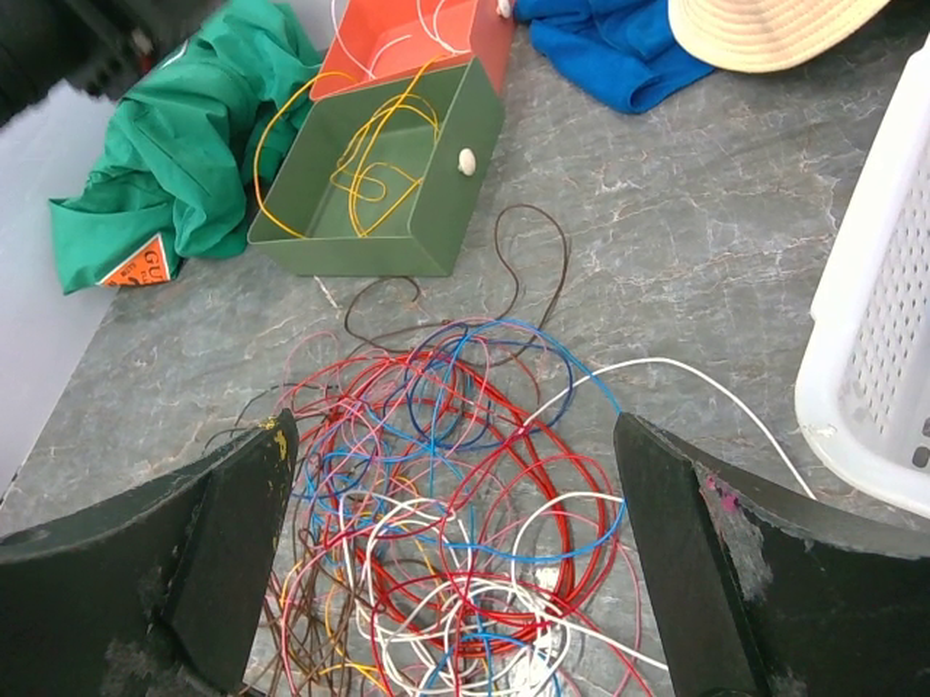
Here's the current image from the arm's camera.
Prompt: Which side should I shove the white basket @ (863, 381) from, left or right, so it slides out of the frame across the closer side edge?
Response: Left

Prompt: Which way, right or left, should you tell someone standing behind the camera and facing the same way to turn so the white basket @ (863, 381) is straight ahead?
Response: Right

